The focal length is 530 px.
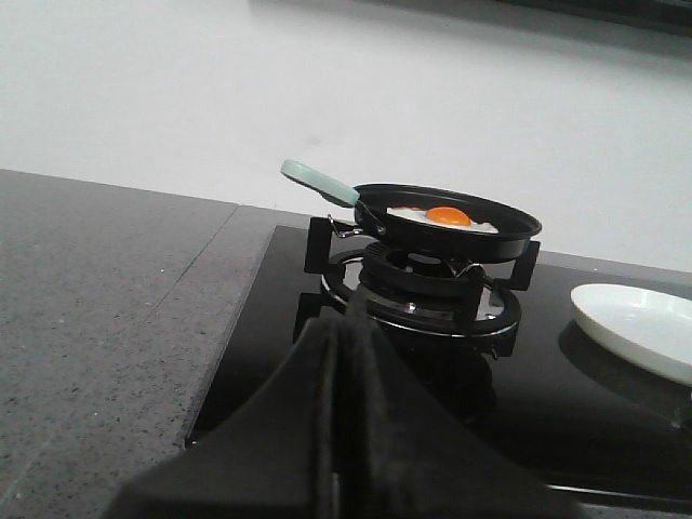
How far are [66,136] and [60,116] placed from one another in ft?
0.088

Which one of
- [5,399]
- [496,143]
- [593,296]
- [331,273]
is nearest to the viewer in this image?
[5,399]

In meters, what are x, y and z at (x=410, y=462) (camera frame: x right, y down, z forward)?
(0.008, 0.028, 0.066)

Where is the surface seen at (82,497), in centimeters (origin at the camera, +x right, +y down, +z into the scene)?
(-10.6, 10.5, 21.4)

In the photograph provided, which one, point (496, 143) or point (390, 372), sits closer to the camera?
point (390, 372)

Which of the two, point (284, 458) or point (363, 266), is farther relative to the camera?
point (363, 266)

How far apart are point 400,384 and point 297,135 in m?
0.644

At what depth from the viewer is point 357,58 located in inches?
26.80

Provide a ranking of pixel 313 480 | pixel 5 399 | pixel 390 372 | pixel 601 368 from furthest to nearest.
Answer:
1. pixel 601 368
2. pixel 5 399
3. pixel 390 372
4. pixel 313 480

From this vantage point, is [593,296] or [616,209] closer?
[593,296]

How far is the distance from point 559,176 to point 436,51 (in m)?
0.242

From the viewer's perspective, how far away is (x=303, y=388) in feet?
0.291

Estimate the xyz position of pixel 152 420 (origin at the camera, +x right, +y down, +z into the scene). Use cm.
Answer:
(-9.7, 9.2, 26.6)

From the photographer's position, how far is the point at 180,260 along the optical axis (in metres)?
0.489

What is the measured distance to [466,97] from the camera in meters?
0.698

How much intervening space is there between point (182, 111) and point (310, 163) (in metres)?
0.180

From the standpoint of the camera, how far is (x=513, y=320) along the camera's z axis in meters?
0.443

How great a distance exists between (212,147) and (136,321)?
0.395m

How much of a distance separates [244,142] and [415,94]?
23.5 cm

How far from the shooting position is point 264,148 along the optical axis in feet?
2.350

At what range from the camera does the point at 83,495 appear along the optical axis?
0.215 metres

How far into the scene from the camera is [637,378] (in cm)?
38.9

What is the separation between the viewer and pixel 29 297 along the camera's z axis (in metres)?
0.373
